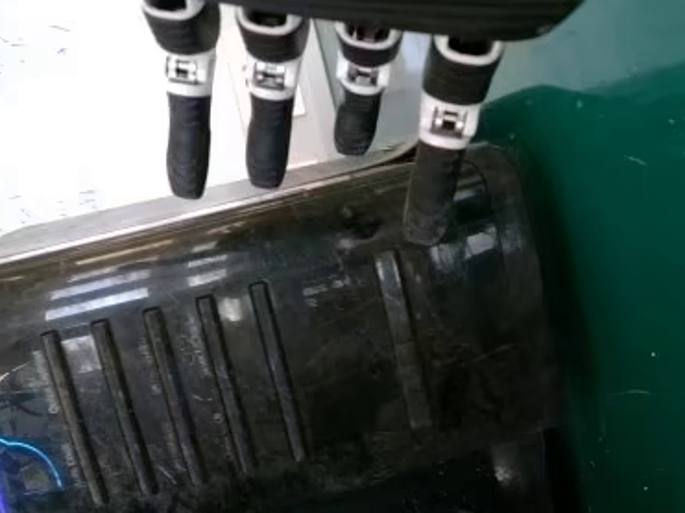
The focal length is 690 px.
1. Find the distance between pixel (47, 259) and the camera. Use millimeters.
209 mm or so.
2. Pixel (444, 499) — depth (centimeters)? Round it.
That's 26 cm.
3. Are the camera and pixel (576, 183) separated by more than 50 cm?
No.
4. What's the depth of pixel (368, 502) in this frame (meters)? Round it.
That's 0.25 m.
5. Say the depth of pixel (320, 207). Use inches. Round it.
Its depth is about 9 in.
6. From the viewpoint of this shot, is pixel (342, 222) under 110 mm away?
No.
